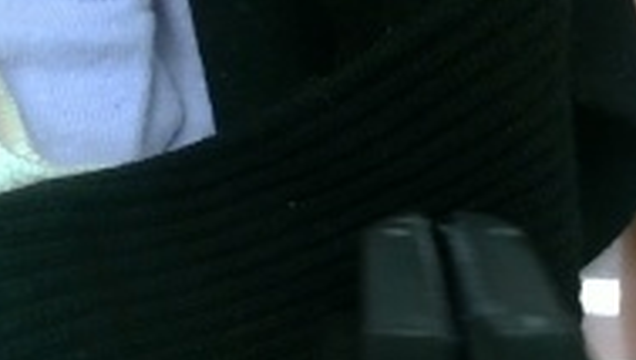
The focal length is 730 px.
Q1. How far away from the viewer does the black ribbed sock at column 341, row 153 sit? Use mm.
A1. 94 millimetres

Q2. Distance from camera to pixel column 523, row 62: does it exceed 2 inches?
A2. yes

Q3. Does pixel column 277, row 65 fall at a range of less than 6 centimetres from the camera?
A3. no

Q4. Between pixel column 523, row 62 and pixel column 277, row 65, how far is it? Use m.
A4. 0.037 metres

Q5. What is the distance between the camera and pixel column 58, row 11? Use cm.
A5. 13.5 centimetres

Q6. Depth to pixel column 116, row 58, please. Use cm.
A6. 13.1 centimetres

